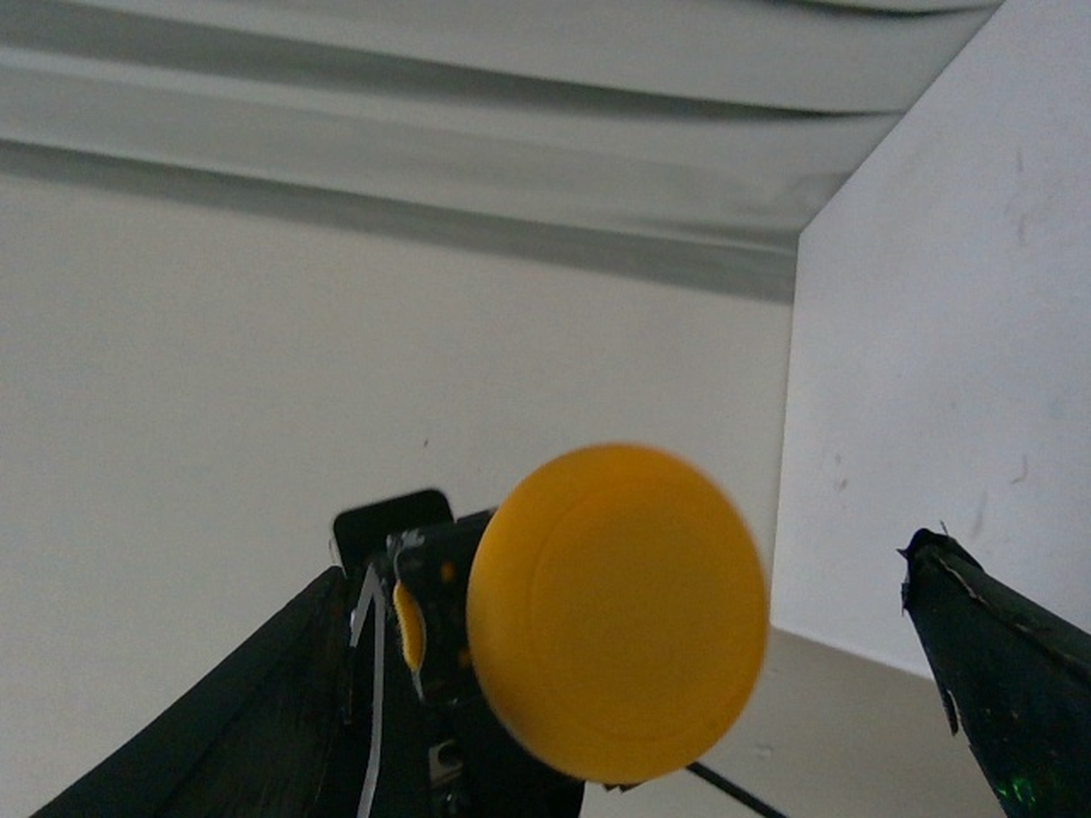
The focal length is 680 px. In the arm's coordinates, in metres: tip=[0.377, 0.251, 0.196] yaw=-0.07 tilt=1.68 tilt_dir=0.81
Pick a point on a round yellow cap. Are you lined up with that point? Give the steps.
Round yellow cap: at (614, 604)
Where the gripper would land if lowered straight down: (599, 569)
Error right in the image ≈ -0.003 m
Error up in the image ≈ -0.020 m
Image right, in the arm's axes = (cos(yaw), sin(yaw)) = (cos(-0.07), sin(-0.07)) = (0.998, -0.070)
Image up, in the arm's axes = (-sin(yaw), cos(yaw)) = (0.070, 0.998)
Move = error right * image right + error up * image up = -0.003 * (0.998, -0.070) + (-0.020) * (0.070, 0.998) = (-0.004, -0.020) m
Target = tip + move = (0.377, 0.251) + (-0.004, -0.020) = (0.373, 0.231) m
Distance to move = sqrt((-0.004)^2 + (-0.020)^2) = 0.02040 m
Lined up (within 0.02 m)? 0.02040 >= 0.02, so no
